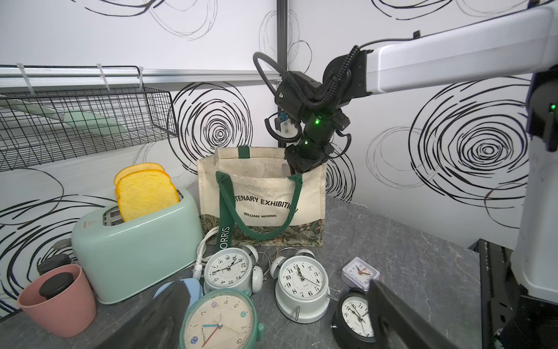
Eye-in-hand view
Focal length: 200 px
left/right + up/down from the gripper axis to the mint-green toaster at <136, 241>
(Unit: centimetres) Left: 28.0 cm / down: 19.5 cm
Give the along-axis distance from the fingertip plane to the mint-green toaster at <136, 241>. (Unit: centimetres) ~22.9 cm
